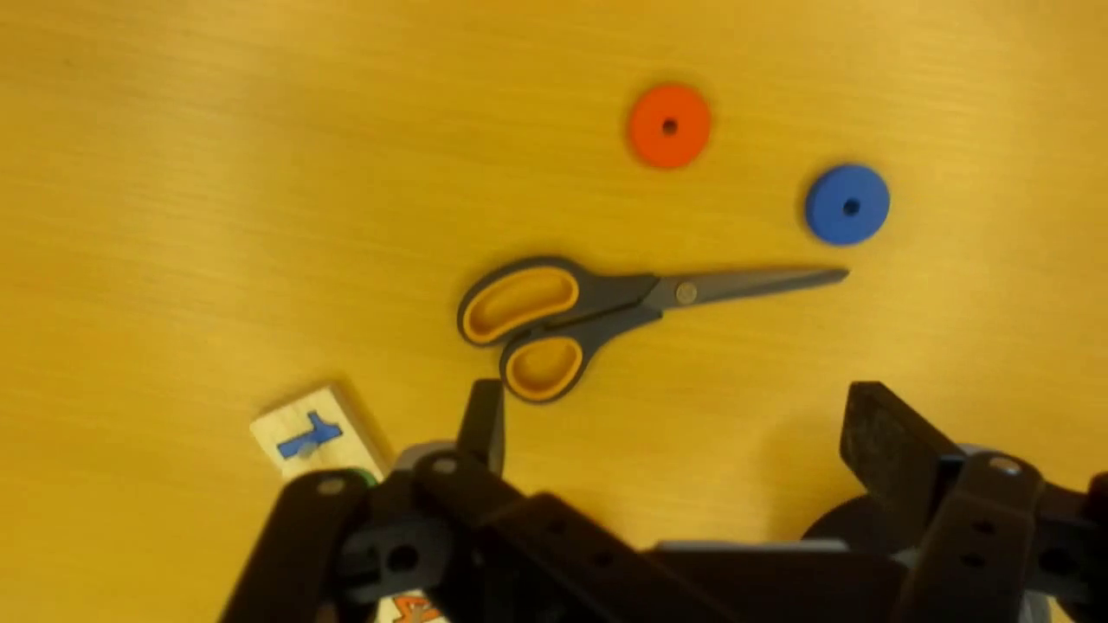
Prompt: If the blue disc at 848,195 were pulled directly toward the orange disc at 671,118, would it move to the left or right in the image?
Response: left

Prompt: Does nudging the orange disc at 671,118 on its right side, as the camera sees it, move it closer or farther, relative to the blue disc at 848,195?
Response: farther

